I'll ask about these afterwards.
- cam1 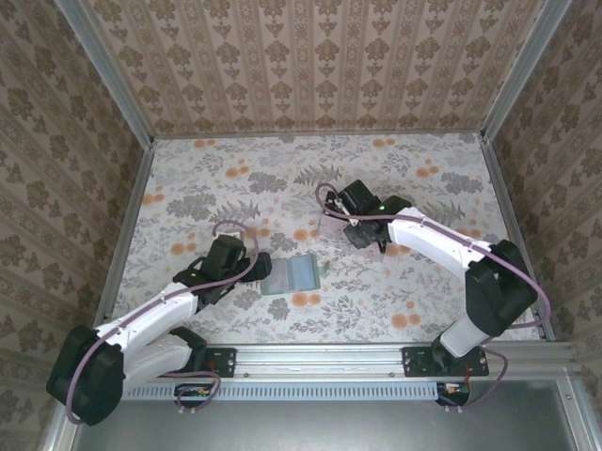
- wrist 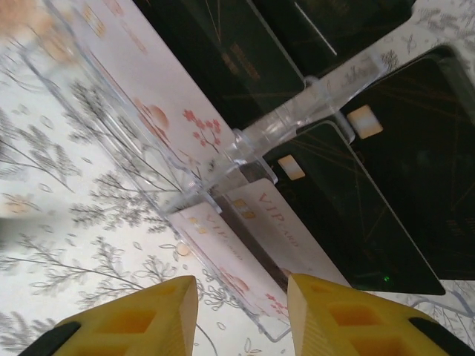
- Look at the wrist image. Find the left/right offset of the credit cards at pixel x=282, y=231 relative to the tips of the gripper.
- 0.018 meters right.
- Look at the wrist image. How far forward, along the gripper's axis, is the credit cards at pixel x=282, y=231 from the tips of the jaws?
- Roughly 0.039 meters.
